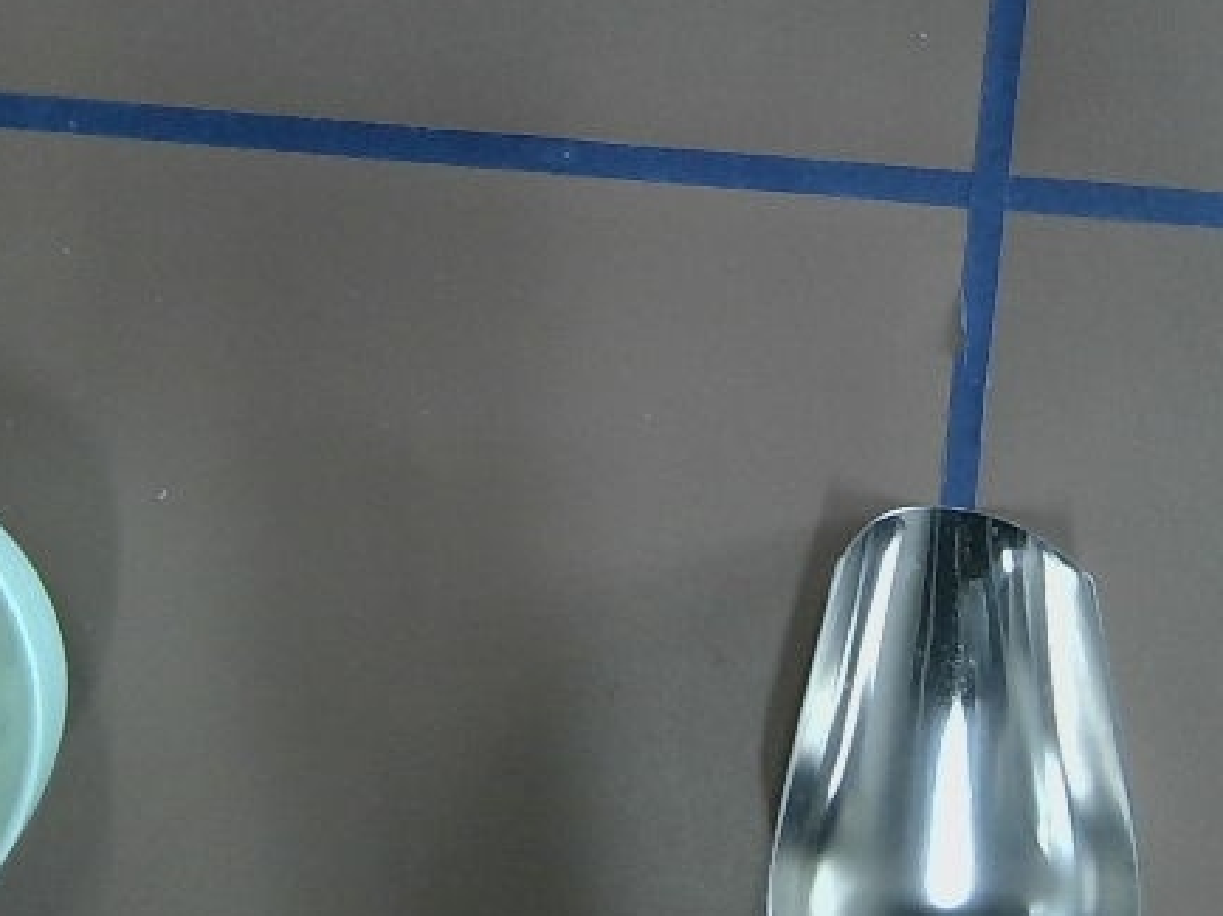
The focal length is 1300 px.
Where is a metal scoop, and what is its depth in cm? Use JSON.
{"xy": [951, 897], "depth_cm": 34.4}
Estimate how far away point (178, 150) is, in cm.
36.5
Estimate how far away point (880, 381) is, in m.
0.365
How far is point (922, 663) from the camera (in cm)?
34.9
